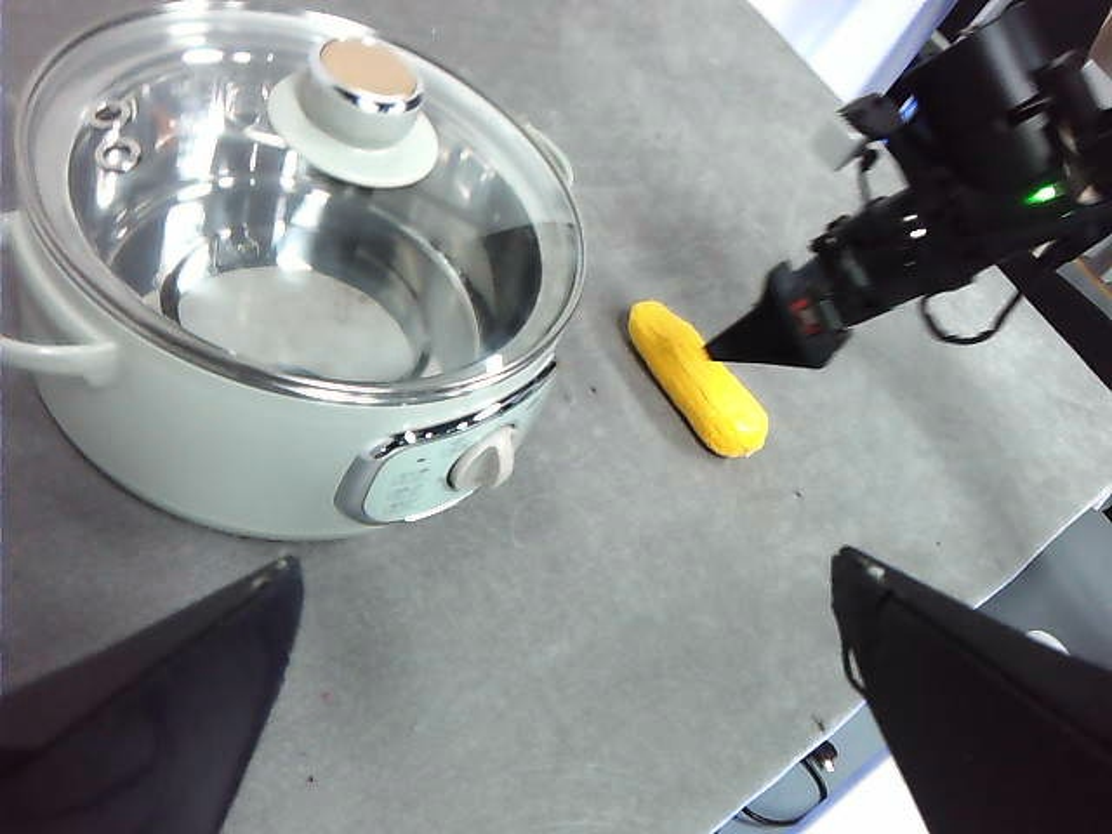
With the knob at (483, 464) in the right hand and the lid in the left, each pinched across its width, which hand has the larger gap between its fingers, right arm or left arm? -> left arm
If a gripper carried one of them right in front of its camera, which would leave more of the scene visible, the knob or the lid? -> the knob
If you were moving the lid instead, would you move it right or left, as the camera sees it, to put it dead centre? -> right
